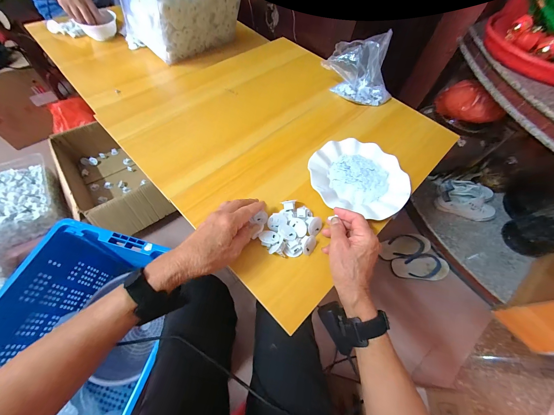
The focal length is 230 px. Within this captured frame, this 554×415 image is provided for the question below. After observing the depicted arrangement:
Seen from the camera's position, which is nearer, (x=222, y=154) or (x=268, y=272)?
(x=268, y=272)

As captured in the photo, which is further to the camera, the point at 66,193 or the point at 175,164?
the point at 66,193

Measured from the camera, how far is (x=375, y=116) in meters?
0.576

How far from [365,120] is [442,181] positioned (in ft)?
2.728

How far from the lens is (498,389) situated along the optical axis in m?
0.783

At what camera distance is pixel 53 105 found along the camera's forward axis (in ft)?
3.329

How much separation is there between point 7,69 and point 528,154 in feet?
7.318

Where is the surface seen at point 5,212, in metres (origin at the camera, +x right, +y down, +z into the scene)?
(-0.938, 0.017, 0.812)

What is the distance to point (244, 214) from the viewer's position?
33.3 centimetres

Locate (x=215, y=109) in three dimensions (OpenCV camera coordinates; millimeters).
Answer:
(-146, -231, 555)

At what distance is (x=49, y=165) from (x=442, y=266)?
164.1 cm

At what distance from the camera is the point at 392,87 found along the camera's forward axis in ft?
3.794

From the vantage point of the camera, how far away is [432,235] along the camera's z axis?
100.7cm

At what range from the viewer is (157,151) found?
47.8 cm

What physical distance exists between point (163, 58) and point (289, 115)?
437mm

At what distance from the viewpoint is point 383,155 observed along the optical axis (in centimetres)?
48.3

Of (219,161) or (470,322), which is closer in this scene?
(219,161)

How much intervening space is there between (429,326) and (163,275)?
966 mm

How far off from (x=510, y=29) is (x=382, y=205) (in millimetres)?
791

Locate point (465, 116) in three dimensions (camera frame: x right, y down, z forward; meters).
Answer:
(0.712, -0.345, 0.886)

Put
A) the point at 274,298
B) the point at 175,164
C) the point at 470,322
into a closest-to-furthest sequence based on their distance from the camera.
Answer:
the point at 274,298, the point at 175,164, the point at 470,322

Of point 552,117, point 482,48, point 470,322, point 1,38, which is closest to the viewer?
point 552,117

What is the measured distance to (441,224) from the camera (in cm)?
102.6
